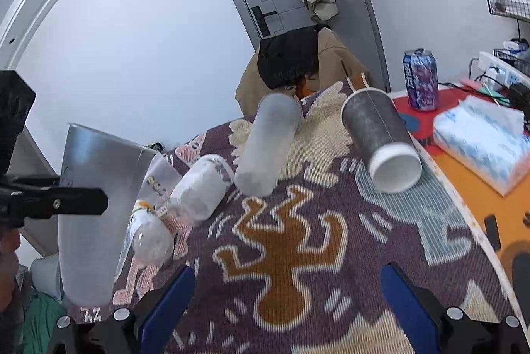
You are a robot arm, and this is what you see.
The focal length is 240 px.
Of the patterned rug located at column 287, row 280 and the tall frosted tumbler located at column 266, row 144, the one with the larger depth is the tall frosted tumbler.
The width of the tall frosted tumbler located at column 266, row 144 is 75 millimetres.
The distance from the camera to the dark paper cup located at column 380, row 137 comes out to 247 millimetres.
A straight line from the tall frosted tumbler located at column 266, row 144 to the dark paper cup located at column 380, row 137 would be 176 millimetres long.
